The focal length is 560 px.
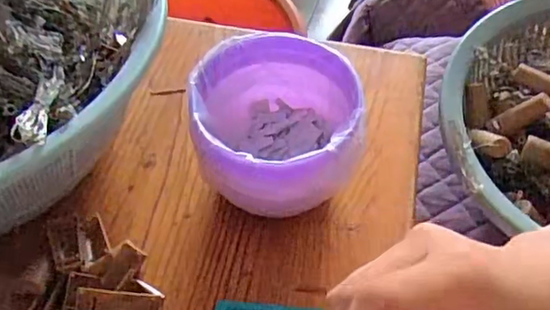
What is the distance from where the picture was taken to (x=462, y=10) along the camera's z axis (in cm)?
73.6

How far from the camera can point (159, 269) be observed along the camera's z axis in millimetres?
376

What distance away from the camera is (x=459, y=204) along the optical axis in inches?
20.48

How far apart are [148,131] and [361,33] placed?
1.349 feet

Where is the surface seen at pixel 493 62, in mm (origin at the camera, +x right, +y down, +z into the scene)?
(187, -79, 470)

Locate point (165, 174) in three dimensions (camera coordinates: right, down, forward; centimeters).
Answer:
(-8.2, 1.5, 42.1)

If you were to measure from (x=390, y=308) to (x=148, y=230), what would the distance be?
9.69 inches

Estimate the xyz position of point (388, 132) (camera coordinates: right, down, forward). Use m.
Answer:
(0.091, -0.018, 0.444)

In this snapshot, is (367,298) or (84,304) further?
(84,304)

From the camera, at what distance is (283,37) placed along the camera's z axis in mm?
379

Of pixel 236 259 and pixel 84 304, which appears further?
pixel 236 259

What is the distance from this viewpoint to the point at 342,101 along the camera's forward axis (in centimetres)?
40.1

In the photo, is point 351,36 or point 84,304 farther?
point 351,36

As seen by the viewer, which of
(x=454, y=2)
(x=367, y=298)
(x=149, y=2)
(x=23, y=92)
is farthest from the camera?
(x=454, y=2)

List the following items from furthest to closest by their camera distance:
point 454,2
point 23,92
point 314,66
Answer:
point 454,2 → point 314,66 → point 23,92

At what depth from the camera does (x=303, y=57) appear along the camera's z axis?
1.269ft

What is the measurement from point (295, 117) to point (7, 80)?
196 millimetres

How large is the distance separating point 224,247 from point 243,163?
0.281 ft

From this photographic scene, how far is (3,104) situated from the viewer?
0.308 m

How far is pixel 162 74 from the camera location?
487 mm

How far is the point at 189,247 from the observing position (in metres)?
0.384

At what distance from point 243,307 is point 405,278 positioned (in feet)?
0.586

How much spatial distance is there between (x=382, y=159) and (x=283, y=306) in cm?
14.1
